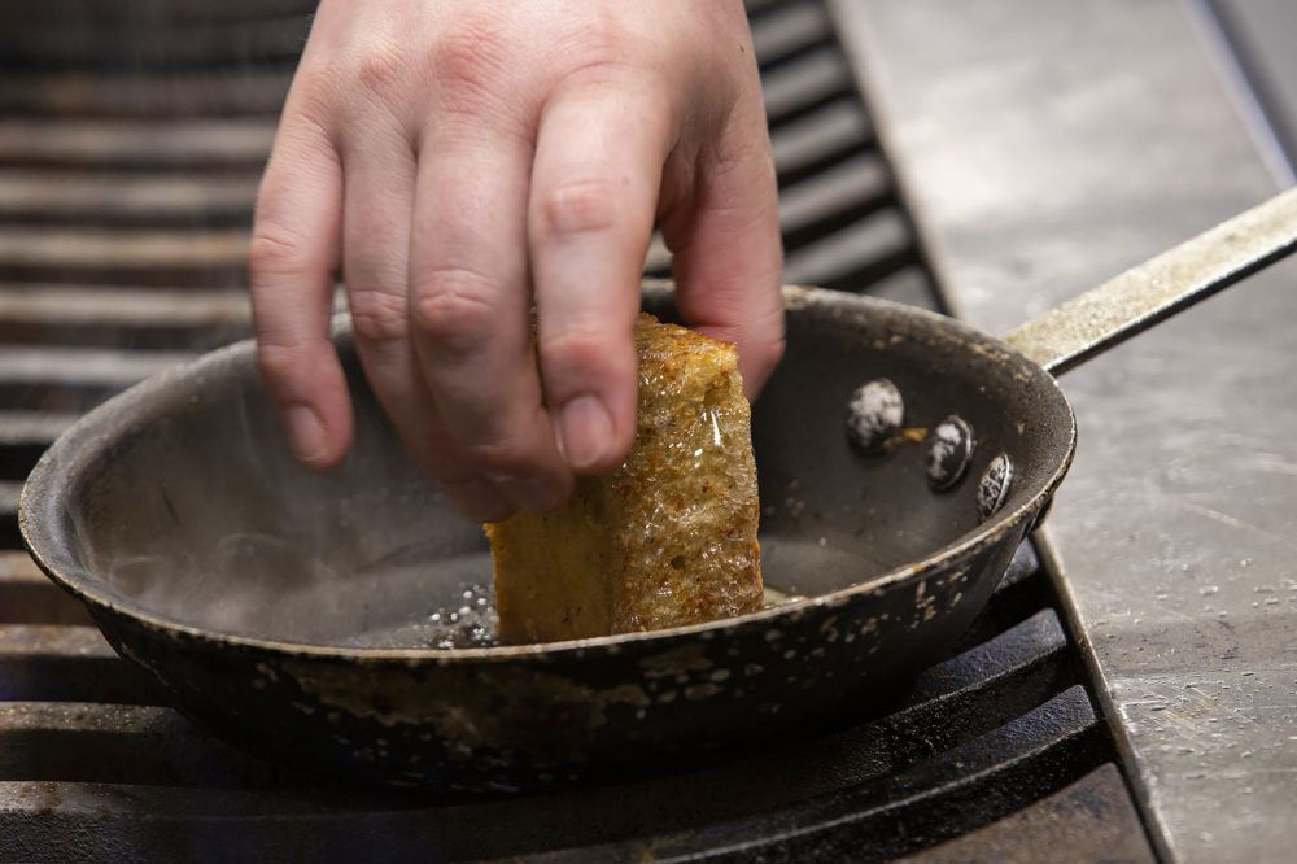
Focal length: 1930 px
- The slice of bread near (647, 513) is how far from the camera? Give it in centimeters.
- 39.5 cm.
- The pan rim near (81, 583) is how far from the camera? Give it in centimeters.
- 36.6 cm.
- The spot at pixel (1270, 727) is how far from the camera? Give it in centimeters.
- 39.0 cm.
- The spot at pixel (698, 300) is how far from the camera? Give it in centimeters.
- 44.9 cm.
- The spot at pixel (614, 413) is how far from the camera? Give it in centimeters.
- 35.6 cm.
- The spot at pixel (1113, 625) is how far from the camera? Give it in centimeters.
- 43.0 cm.
